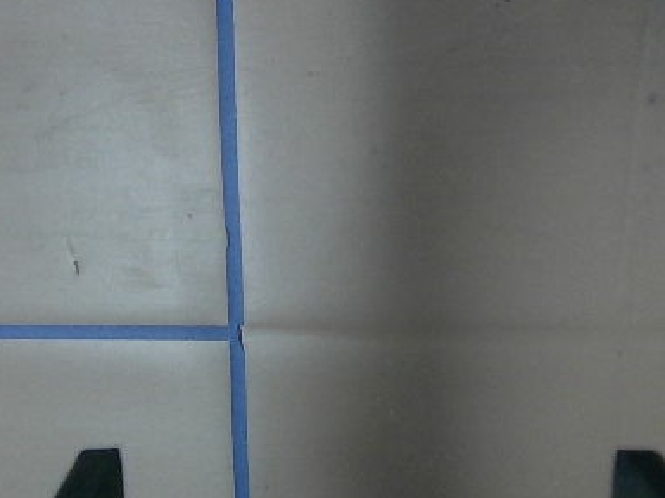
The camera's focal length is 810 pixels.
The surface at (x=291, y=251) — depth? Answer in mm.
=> The depth is 507 mm.
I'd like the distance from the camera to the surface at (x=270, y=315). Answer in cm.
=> Around 52.1 cm.
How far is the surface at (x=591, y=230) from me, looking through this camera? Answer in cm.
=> I'd say 49.6 cm.
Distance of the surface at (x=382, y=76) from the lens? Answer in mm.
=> Close to 471 mm.
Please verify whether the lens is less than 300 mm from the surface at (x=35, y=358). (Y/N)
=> N
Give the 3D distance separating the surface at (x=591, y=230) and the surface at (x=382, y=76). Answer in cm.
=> I'd say 15.7 cm.
